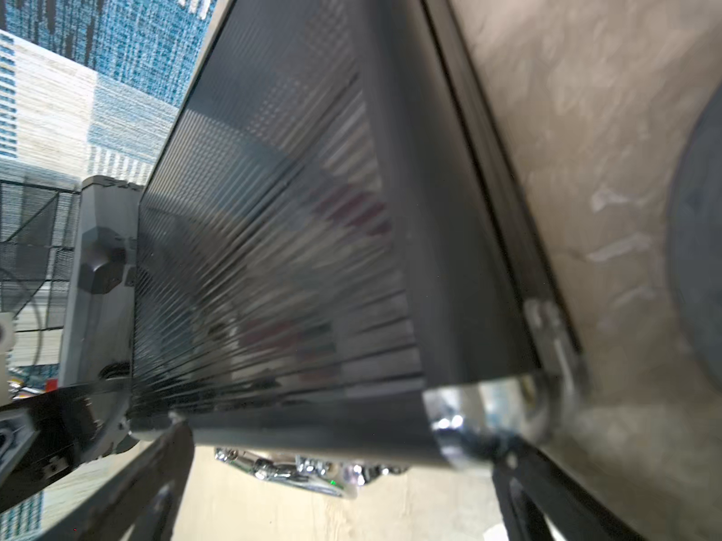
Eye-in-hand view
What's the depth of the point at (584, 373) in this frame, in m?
about 0.098m

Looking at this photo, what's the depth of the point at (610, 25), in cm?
about 10.0cm

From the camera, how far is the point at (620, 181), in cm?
about 9.6cm

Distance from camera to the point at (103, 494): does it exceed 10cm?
no

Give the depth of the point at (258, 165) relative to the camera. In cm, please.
about 14.0cm

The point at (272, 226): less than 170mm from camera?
yes

